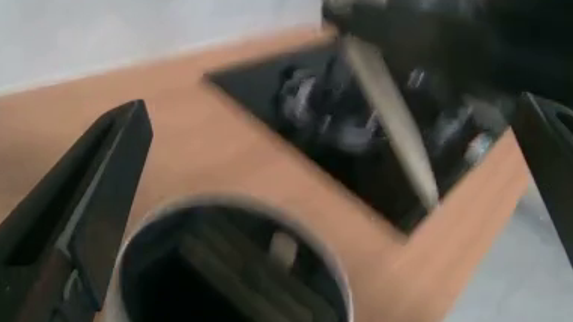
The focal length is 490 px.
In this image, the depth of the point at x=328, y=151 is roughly 806 mm.
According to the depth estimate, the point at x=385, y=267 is 652 mm from the camera.
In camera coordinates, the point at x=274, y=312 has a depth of 291 mm.
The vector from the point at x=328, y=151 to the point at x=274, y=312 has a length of 531 mm.
